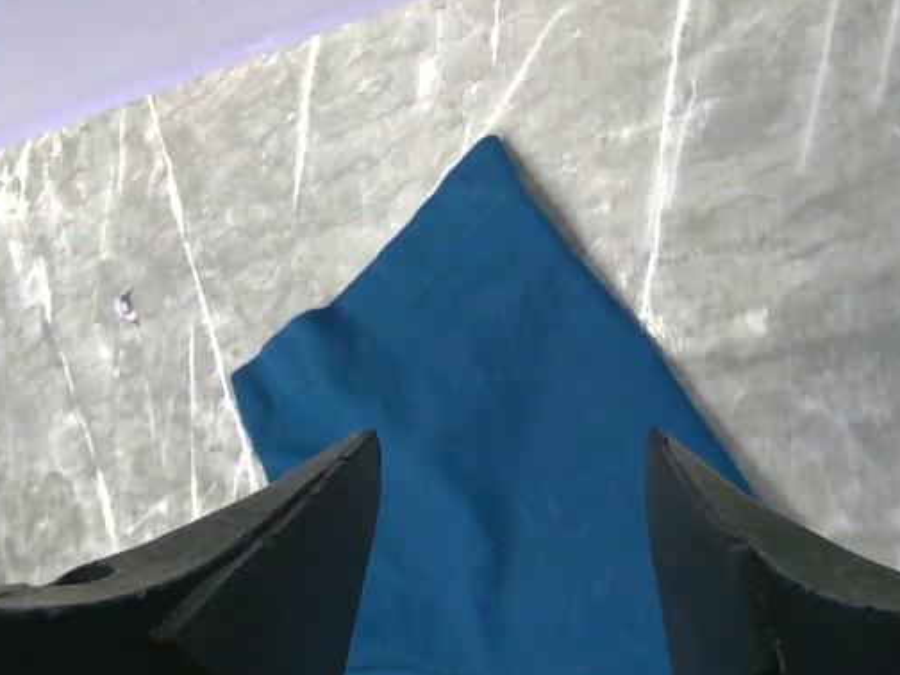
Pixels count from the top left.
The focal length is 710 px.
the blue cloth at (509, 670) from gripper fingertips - 14.8 cm
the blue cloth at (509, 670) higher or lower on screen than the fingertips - lower
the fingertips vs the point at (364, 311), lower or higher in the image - lower
